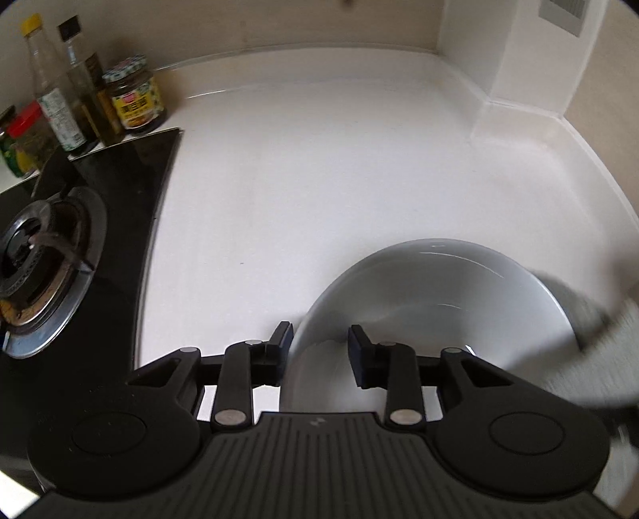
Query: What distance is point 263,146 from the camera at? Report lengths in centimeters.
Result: approximately 29.0 centimeters
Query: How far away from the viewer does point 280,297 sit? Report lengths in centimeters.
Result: approximately 20.9 centimeters
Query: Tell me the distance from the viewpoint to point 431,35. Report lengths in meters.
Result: approximately 0.320 meters
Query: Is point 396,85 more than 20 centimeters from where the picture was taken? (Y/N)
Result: Y
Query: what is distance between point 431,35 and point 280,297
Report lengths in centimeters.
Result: approximately 41.6 centimeters
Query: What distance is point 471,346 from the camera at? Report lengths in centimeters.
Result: approximately 17.6 centimeters
